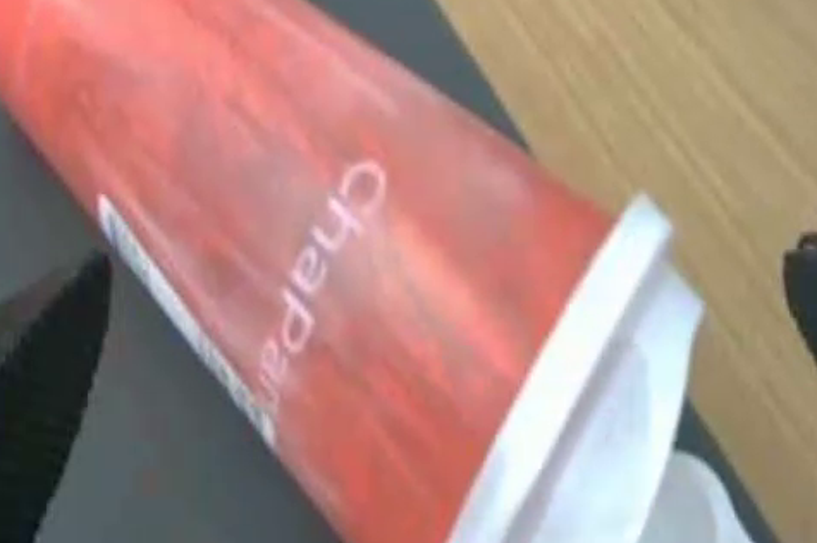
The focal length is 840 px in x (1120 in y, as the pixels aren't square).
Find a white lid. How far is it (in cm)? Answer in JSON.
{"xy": [551, 521], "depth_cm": 15.0}
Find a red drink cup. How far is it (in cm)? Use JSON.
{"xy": [454, 346], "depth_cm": 15.4}
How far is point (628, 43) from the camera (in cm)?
33.2
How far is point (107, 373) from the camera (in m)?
0.22
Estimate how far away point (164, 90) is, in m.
0.19
